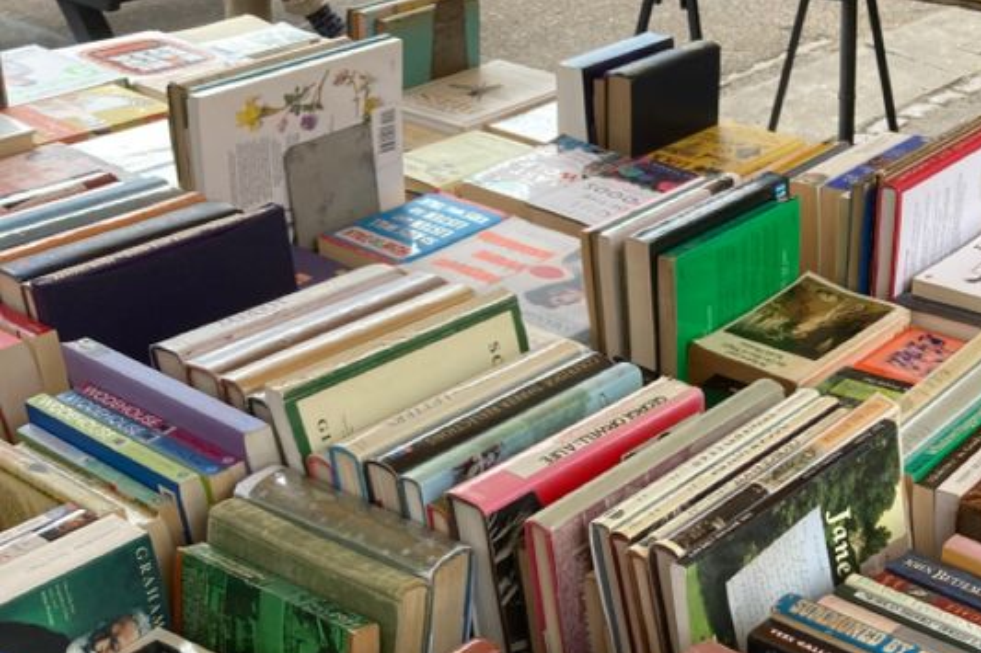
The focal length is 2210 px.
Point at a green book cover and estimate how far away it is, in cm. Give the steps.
Position in the image: (394, 374)
Edge pixels: (276, 429), (521, 315)
Apparent span = sqrt((521 - 276)**2 + (429 - 315)**2) = 270 px
Actual span ~ 18.6 cm
Depth = focal length * actual span / apparent span = 2210 * 18.6 / 270 = 152.2 cm
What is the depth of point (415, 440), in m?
1.451
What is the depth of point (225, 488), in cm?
147.2
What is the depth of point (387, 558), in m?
1.393
